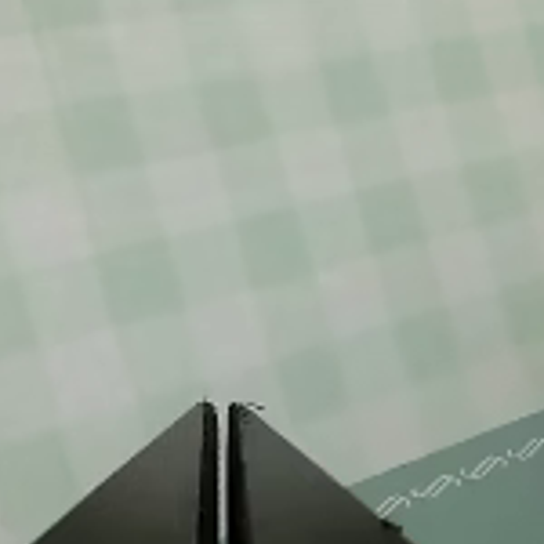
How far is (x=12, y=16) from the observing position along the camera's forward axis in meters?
0.433

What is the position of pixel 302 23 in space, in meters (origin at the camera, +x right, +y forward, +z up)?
(0.017, 0.500, 0.141)

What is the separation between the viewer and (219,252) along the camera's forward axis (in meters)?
0.459

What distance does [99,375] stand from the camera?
1.387 ft

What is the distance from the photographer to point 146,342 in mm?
435

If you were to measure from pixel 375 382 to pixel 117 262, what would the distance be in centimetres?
15.7

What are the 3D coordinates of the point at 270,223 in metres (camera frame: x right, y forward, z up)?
(-0.001, 0.474, 0.026)

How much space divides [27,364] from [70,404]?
2.8 centimetres

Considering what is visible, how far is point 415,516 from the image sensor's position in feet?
1.580

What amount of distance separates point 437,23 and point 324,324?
202 mm

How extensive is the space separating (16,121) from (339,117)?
18.0 cm

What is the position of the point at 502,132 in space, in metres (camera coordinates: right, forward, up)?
(0.142, 0.546, 0.086)

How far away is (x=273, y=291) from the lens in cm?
46.8

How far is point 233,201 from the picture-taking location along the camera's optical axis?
1.532 feet

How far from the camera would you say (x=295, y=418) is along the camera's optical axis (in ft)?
1.514

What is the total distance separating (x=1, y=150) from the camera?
16.58 inches

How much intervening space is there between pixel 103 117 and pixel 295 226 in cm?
11.8

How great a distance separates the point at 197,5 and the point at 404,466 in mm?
277
